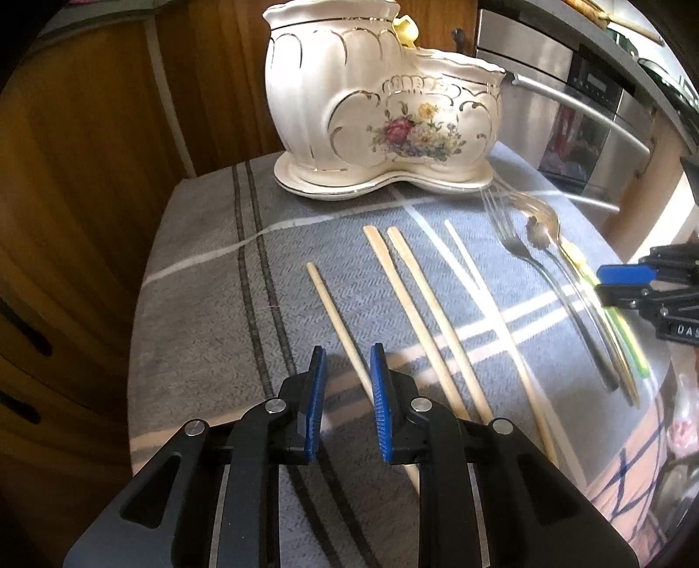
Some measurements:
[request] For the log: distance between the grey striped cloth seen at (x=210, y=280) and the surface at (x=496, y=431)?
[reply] The distance is about 17.2 cm.
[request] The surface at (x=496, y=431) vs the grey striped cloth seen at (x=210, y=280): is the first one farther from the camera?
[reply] no
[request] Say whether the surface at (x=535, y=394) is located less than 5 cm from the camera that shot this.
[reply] no
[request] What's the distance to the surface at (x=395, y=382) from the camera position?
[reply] Close to 9.5 cm.
